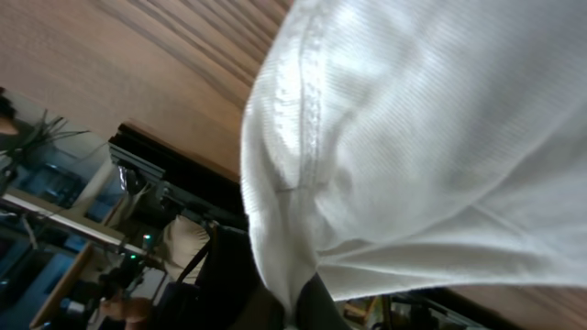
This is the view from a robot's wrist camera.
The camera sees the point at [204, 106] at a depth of 0.18 meters.
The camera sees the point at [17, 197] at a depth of 1.16 meters.
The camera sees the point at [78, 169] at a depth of 2.06 meters.
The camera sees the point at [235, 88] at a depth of 0.16 meters.
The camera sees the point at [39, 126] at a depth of 1.69 meters.
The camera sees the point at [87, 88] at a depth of 0.21 meters.
